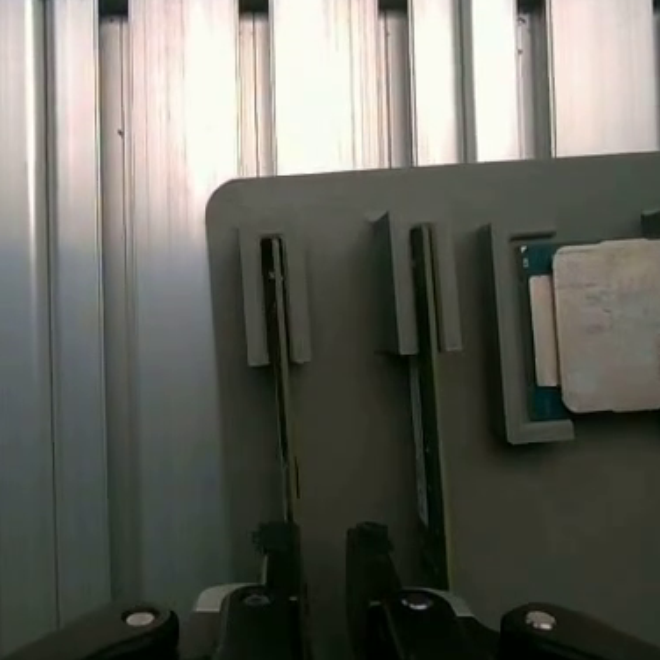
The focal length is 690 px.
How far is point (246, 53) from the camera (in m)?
0.202
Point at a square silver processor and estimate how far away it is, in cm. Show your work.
Pixel: (629, 297)
Endpoints: (627, 241), (637, 409)
Apparent size = √((637 - 627)² + (409 - 241)²) = 168 px
Actual size ≈ 4.3 cm
Distance = focal length × actual size / apparent size = 690 × 4.3 / 168 = 17.7 cm
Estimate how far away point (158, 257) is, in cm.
19.5
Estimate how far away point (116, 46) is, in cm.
20.3
